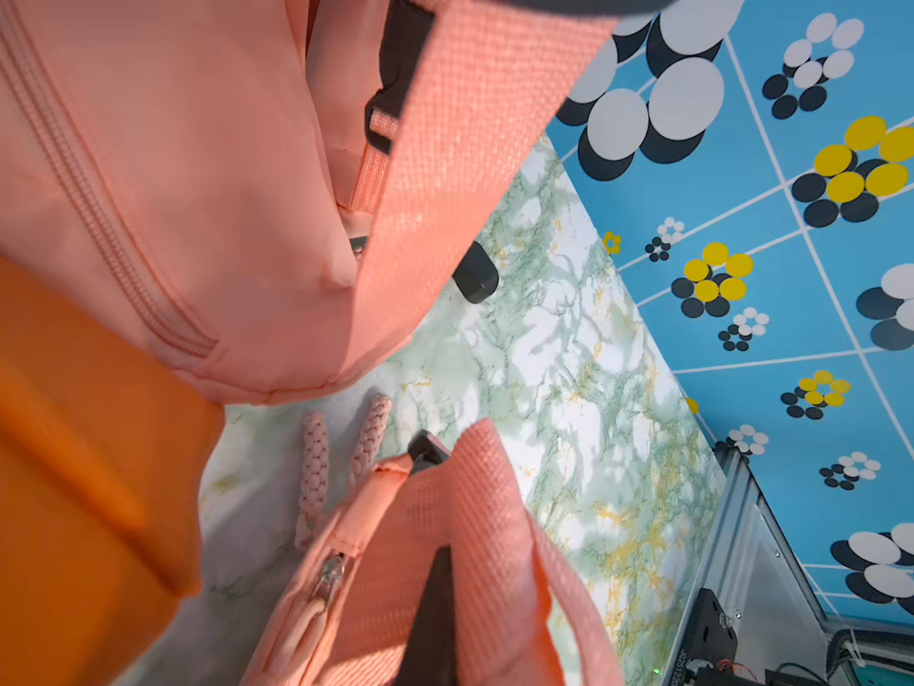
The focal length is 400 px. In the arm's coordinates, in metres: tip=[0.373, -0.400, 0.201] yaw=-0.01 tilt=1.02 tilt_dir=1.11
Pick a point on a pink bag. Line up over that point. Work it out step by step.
Pink bag: at (145, 146)
Spot straight below the gripper: (451, 569)
Gap right in the picture ≈ -0.088 m
Gap up in the picture ≈ 0.118 m
Picture right, in the arm's axes = (cos(yaw), sin(yaw)) = (cos(-0.01), sin(-0.01)) = (1.000, -0.010)
Picture up, in the arm's axes = (-sin(yaw), cos(yaw)) = (0.010, 1.000)
Move = gap right × picture right + gap up × picture up = -0.088 × (1.000, -0.010) + 0.118 × (0.010, 1.000) = (-0.087, 0.119) m
New position = tip + move = (0.373, -0.400) + (-0.087, 0.119) = (0.286, -0.281) m
Distance to move = √((-0.087)² + 0.119²) = 0.147 m
Lined up already (within 0.02 m)? 0.147 ≥ 0.02, so no
